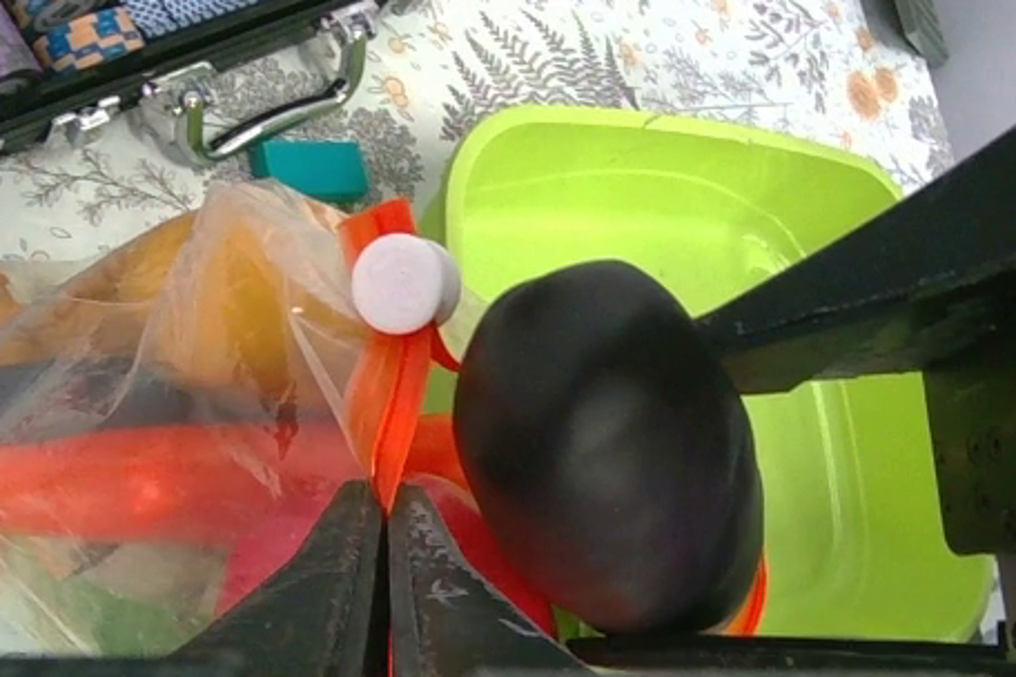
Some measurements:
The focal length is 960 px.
> How far into the scene is the white slider at pixel column 408, row 283, counting from the camera? Roughly is fine. Tell me briefly.
It's 14 centimeters away.
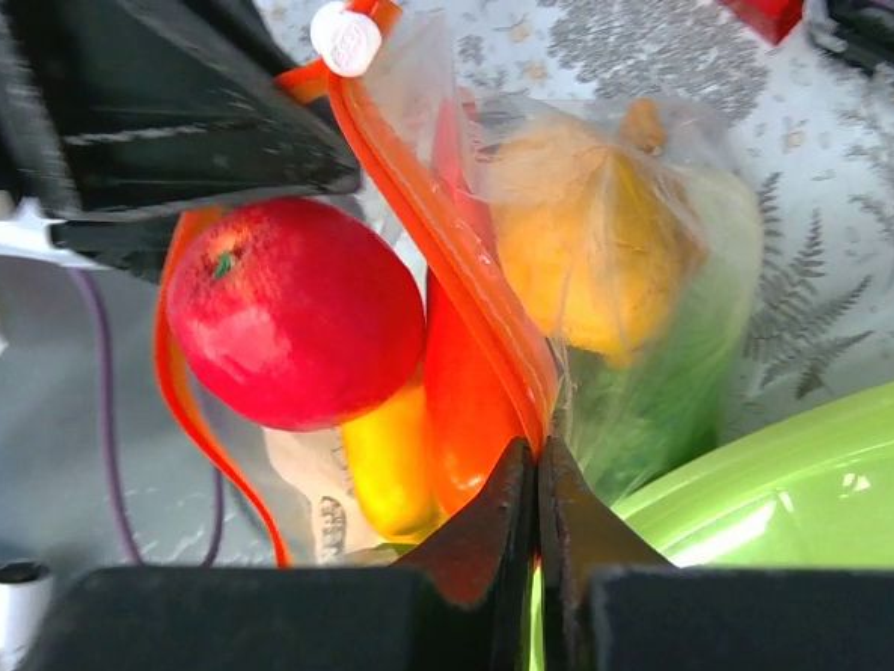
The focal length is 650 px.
> How far into the scene is the red apple at pixel column 293, row 294, counting from the camera? Roughly is fine. Tell me briefly.
It's 18 centimeters away.
